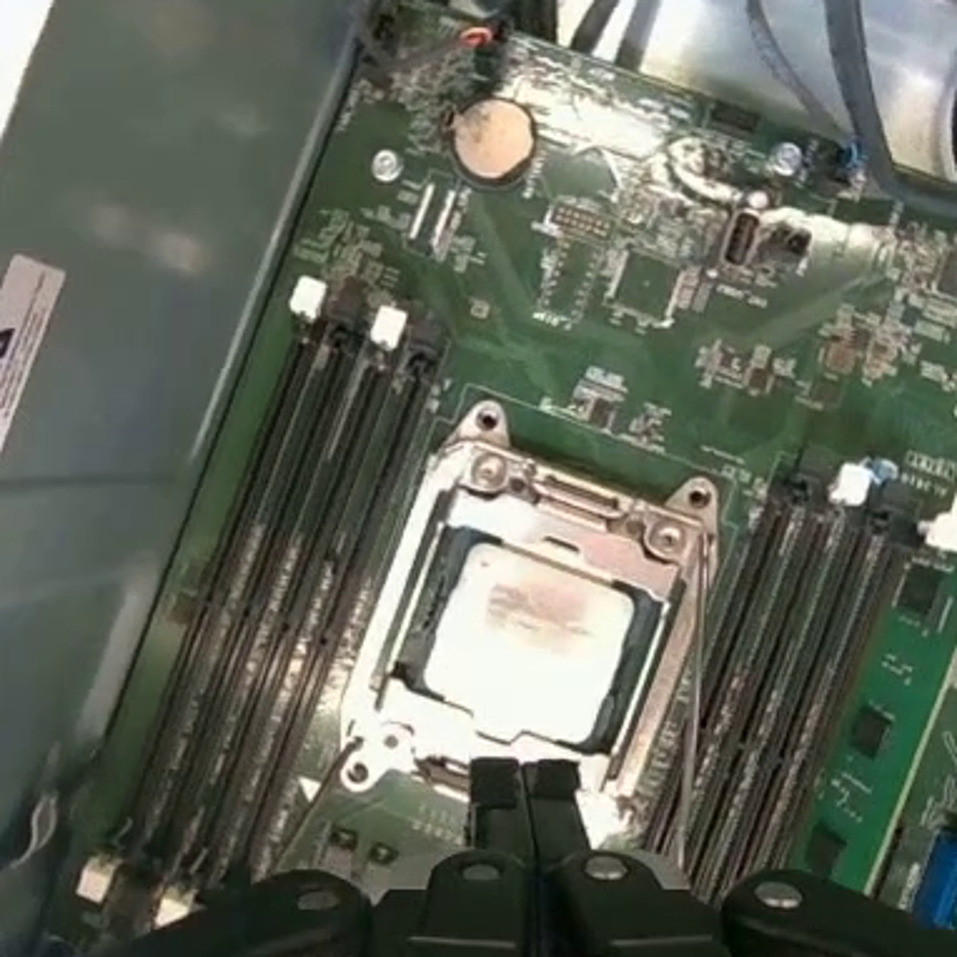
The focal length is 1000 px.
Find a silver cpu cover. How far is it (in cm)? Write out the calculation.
Location: (539, 602)
Edges: (385, 583), (677, 680)
Apparent size = √((677 − 385)² + (680 − 583)²) = 308 px
Actual size ≈ 7.6 cm
Depth = focal length × actual size / apparent size = 1000 × 7.6 / 308 = 24.7 cm
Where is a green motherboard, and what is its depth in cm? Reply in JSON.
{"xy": [948, 444], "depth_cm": 24.6}
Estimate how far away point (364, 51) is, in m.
0.249
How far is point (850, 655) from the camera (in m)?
0.239
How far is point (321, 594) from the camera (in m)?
0.249
